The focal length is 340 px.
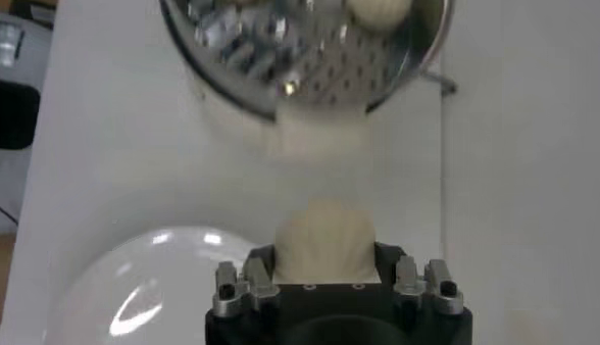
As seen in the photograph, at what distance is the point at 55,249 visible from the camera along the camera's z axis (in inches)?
16.62

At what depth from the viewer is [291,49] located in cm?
36.7

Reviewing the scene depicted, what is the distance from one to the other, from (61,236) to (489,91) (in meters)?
0.70

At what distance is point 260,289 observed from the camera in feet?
0.52

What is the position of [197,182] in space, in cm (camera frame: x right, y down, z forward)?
(-14.2, 1.4, 47.0)

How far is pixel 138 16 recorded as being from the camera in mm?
483

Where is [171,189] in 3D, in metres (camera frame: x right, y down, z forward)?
(-0.174, 0.023, 0.461)

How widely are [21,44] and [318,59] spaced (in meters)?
0.95

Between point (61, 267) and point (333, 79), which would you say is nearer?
point (333, 79)

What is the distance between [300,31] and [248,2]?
0.204ft

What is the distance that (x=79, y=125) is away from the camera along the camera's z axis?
0.45m

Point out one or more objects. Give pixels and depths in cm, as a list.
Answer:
- baozi (325, 240): 22.4 cm

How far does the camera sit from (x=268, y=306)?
149mm

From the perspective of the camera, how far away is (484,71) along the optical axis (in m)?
0.61

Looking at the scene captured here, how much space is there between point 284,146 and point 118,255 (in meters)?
0.27

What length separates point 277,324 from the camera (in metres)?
0.14

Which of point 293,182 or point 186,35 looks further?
point 293,182

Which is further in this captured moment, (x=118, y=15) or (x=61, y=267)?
(x=118, y=15)
